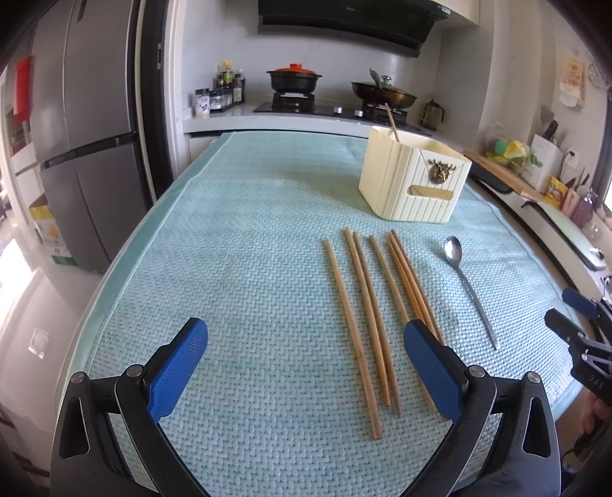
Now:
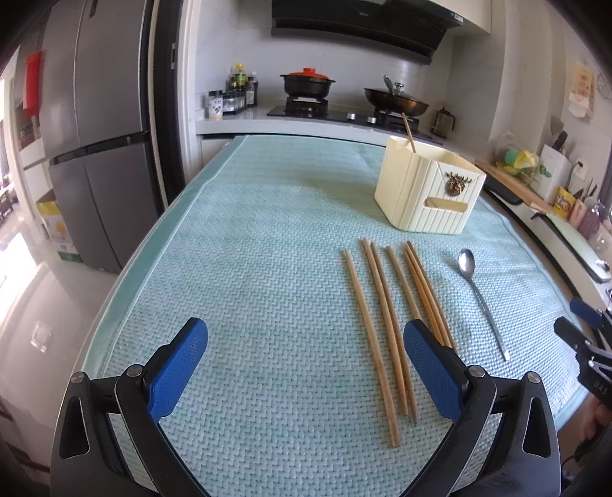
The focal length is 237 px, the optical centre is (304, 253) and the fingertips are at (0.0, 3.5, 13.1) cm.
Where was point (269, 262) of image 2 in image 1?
[250, 254]
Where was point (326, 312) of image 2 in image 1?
[305, 301]
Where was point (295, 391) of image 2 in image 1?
[273, 380]
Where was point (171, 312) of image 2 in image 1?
[154, 305]
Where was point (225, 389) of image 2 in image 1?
[204, 378]
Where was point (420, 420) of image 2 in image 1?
[404, 411]
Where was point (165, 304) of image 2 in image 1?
[147, 297]
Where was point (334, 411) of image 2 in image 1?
[313, 401]
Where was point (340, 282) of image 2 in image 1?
[321, 271]
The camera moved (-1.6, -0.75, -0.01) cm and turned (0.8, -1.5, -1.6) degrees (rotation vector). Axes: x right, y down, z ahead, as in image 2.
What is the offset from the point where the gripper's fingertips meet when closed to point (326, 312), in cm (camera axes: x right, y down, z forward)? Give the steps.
Same point in image 1: (305, 301)
Lens distortion: small
With the camera's turn undone = (305, 301) rotated by (-0.8, 1.5, 1.6) degrees = (310, 305)
Disparity in x = 310 − 326 = -16 px
Pixels from centre = 310 − 304 = 6 px
Depth = (focal length × move right − pixels from centre × move ahead) ÷ disparity = (237 × (-1.6) − 6 × (-0.01)) ÷ (-16) = (-379.2 − (-0.06)) ÷ (-16) = -379.14 ÷ (-16) = 23.7 cm
Right of the camera ≈ 2.3 cm
Down from the camera ≈ 6.1 cm
Offset = (right, down, depth) − fingertips = (2.3, 6.1, 23.7) − (0.0, 3.5, 13.1) = (2.3, 2.6, 10.6) cm
Between the fingers? no
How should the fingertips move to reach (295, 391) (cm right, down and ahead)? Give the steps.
Same point in image 1: (273, 380)
Lens distortion: too large to triangulate
Depth ≈ 16.3 cm
Right of the camera ≈ -0.6 cm
Down from the camera ≈ 10.8 cm
Offset = (right, down, depth) − fingertips = (-0.6, 10.8, 16.3) − (0.0, 3.5, 13.1) = (-0.6, 7.3, 3.2) cm
Between the fingers? no
